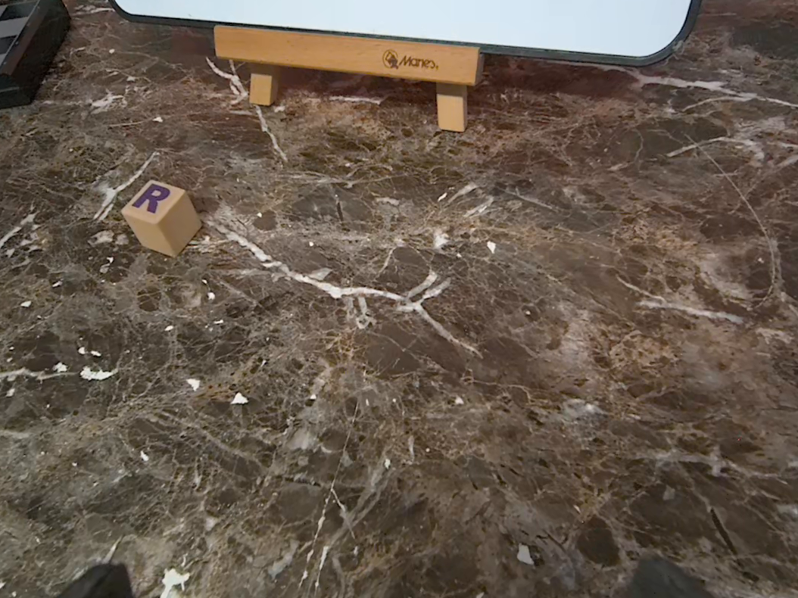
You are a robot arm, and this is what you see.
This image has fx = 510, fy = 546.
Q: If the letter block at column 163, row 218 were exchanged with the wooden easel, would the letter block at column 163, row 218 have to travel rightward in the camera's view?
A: Yes
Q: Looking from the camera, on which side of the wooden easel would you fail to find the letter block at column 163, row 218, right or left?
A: Right
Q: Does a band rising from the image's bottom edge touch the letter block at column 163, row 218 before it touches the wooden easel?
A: Yes
